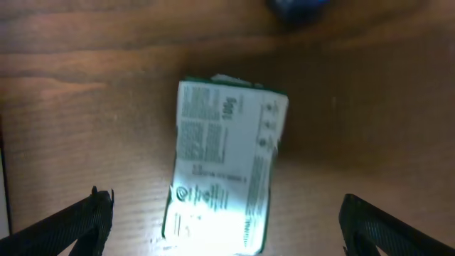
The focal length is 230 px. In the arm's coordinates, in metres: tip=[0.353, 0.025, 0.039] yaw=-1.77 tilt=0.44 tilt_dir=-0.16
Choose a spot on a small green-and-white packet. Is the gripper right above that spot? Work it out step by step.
Small green-and-white packet: pixel (224, 163)
Going straight down, the gripper lands at: (226, 196)
Gap right in the image ≈ -0.001 m
Gap up in the image ≈ 0.016 m
Image right, in the arm's axes = (cos(yaw), sin(yaw)) = (cos(-1.77), sin(-1.77)) = (-0.198, -0.980)
Image up, in the arm's axes = (-sin(yaw), cos(yaw)) = (0.980, -0.198)
Move = gap right × image right + gap up × image up = -0.001 × (-0.198, -0.980) + 0.016 × (0.980, -0.198) = (0.016, -0.002) m
Target = tip + move = (0.353, 0.025) + (0.016, -0.002) = (0.369, 0.023) m
Distance to move = √(0.016² + (-0.002)²) = 0.016 m
Lined up (within 0.02 m)? 0.016 < 0.02, so yes
